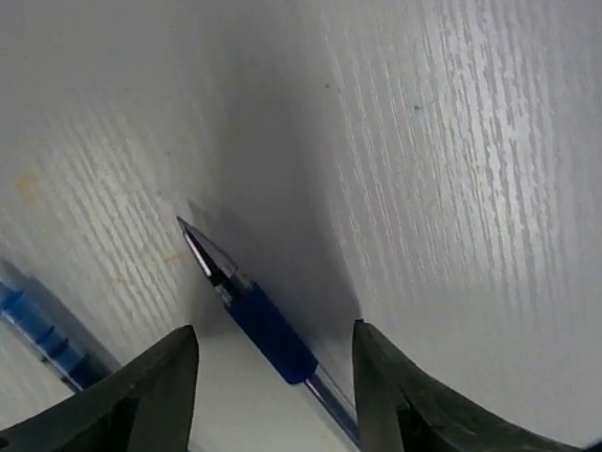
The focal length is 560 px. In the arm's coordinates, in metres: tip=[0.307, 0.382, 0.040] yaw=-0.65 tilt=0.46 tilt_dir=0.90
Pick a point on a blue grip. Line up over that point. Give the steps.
Blue grip: pixel (254, 311)
Spot straight below the gripper: (274, 335)
Gap right in the image ~ -0.005 m
Gap up in the image ~ 0.008 m
Image right, in the arm's axes = (cos(yaw), sin(yaw)) = (cos(-0.65), sin(-0.65)) = (0.796, -0.605)
Image up, in the arm's axes = (-sin(yaw), cos(yaw)) = (0.605, 0.796)
Move = gap right * image right + gap up * image up = -0.005 * (0.796, -0.605) + 0.008 * (0.605, 0.796) = (0.001, 0.009) m
New position = tip + move = (0.307, 0.382) + (0.001, 0.009) = (0.308, 0.391) m
Distance to move = sqrt(0.001**2 + 0.009**2) = 0.009 m
Lined up before moving (within 0.02 m)? 0.009 < 0.02, so yes
